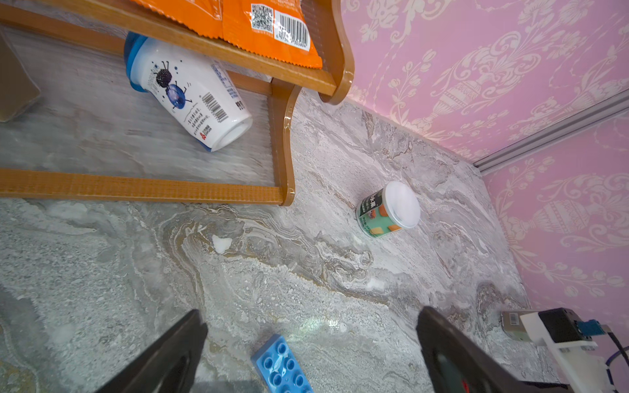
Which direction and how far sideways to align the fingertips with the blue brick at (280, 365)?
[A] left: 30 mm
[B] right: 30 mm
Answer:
A
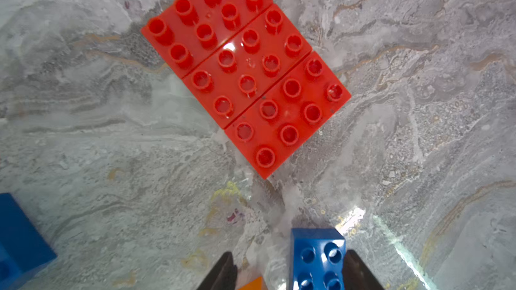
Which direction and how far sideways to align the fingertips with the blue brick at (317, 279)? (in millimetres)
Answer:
Right: 16 mm.
